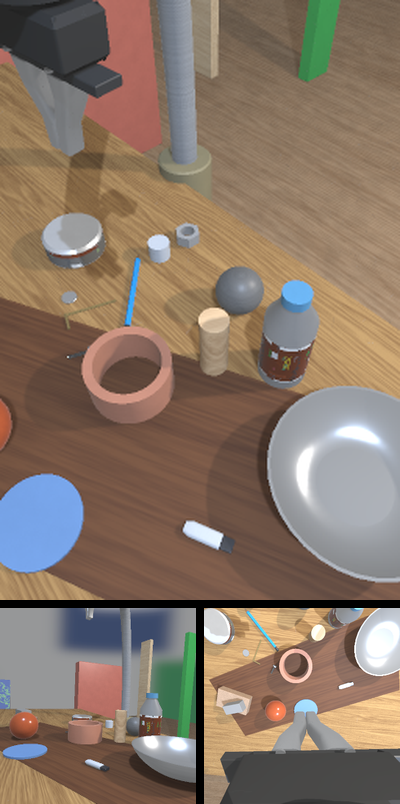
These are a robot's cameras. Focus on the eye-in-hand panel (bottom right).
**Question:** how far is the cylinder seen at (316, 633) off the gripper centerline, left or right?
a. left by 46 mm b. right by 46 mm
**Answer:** b

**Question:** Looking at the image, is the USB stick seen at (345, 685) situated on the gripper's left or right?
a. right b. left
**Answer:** a

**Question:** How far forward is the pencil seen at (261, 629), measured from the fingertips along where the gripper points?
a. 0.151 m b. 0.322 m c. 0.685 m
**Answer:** b

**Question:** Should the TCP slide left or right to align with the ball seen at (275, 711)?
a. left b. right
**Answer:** a

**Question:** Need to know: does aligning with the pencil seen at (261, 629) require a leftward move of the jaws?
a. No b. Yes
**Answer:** b

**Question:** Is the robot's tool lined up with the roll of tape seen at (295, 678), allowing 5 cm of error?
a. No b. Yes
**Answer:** b

